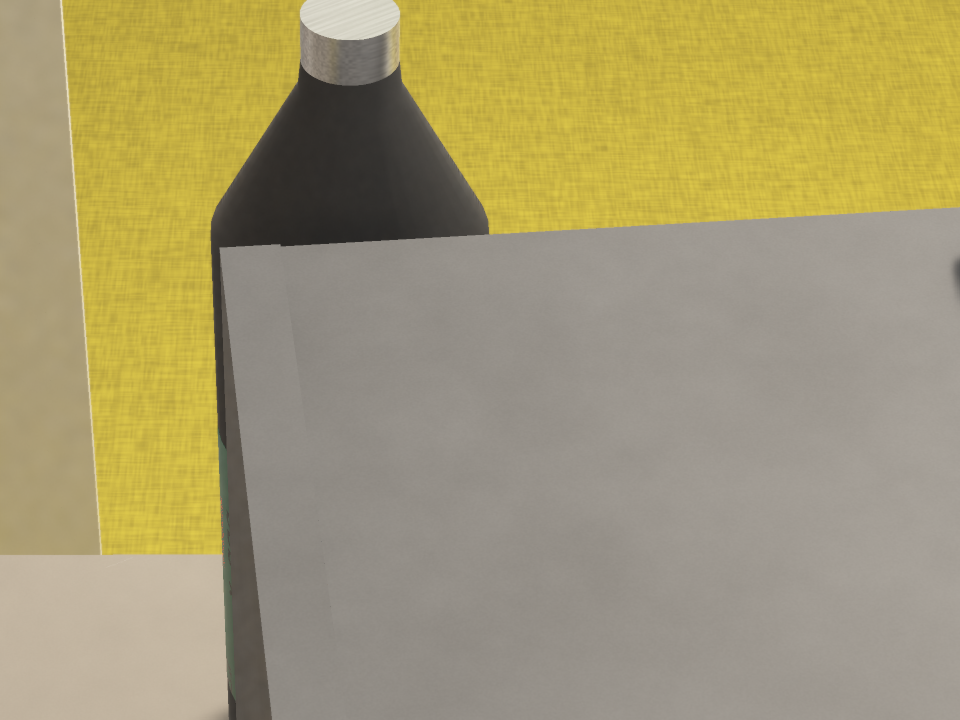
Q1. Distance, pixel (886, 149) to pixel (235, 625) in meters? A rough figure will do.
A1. 2.11 m

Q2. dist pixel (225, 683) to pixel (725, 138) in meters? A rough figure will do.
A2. 1.94 m

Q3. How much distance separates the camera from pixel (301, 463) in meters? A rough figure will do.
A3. 0.77 m

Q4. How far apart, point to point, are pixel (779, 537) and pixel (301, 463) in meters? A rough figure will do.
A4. 0.13 m

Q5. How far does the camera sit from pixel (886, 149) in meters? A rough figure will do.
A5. 2.94 m

